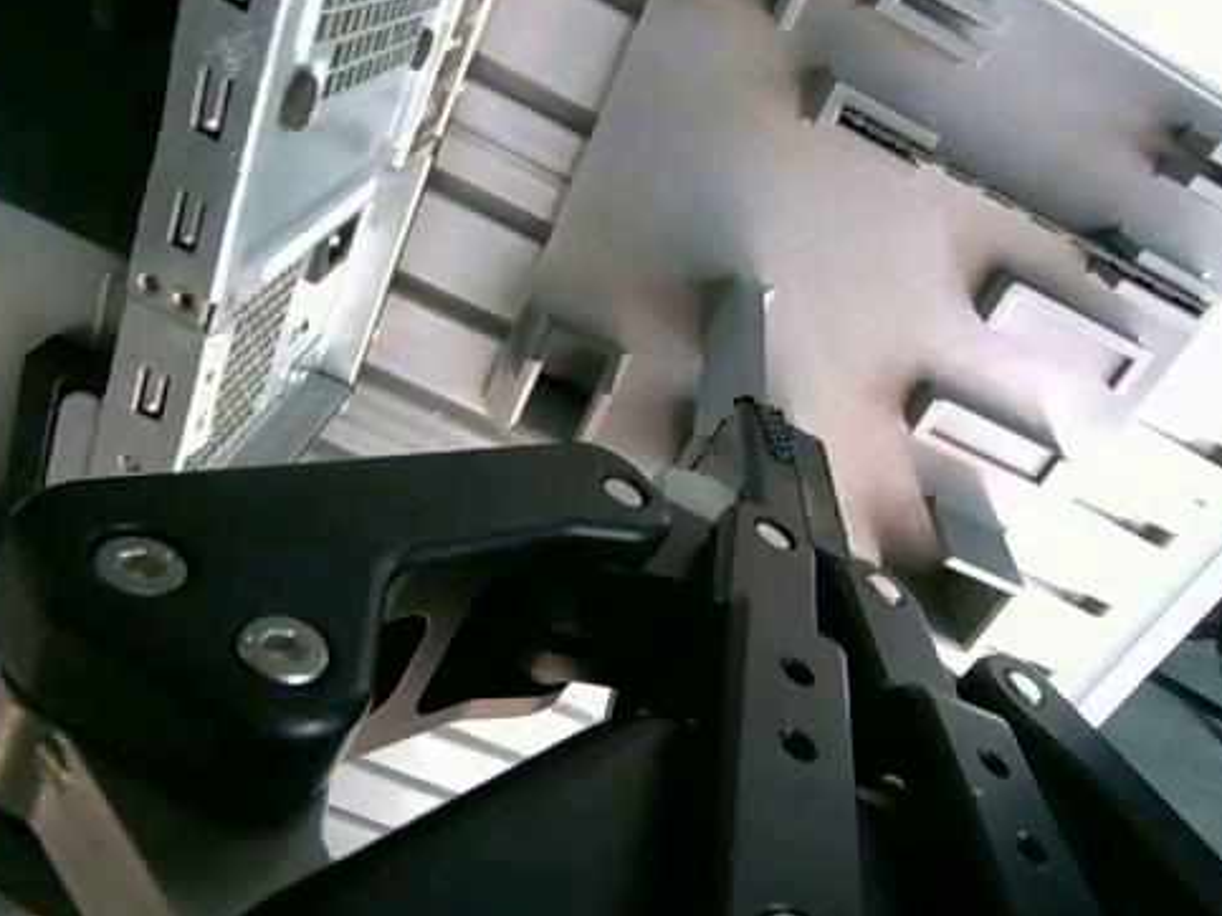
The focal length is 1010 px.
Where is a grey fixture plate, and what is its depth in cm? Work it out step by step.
Pixel: (707, 180)
Opposite edges: (601, 119), (1175, 353)
Span in the image = sqrt((1175 - 601)^2 + (353 - 119)^2) = 620 px
True span: about 21.4 cm
Depth = focal length * true span / span in the image = 1010 * 21.4 / 620 = 34.9 cm
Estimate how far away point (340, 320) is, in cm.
35.5
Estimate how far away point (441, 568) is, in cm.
9.5
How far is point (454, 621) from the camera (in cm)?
10.5
